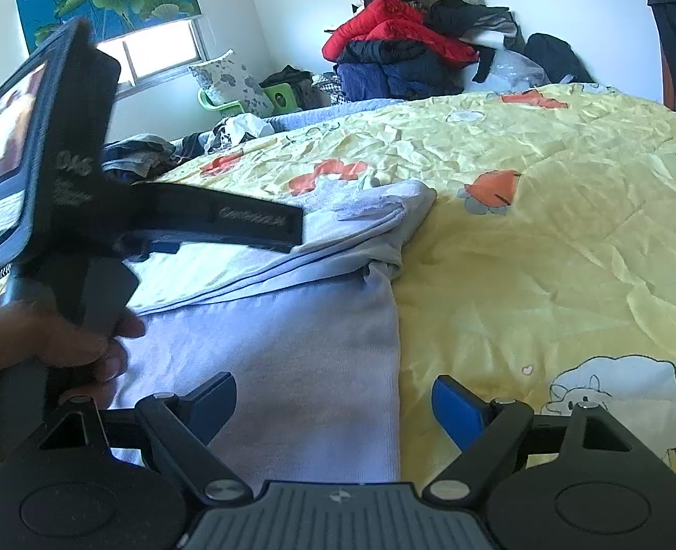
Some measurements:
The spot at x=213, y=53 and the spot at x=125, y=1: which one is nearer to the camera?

the spot at x=125, y=1

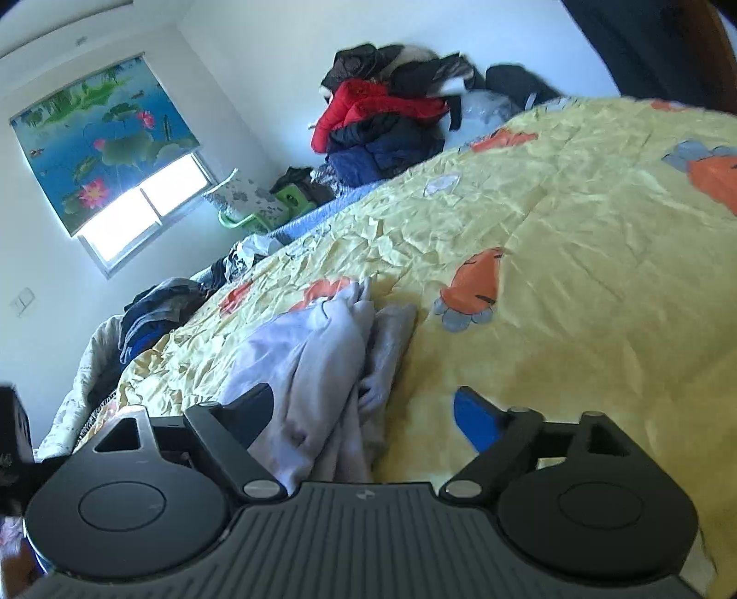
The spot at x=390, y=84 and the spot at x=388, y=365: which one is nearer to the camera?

the spot at x=388, y=365

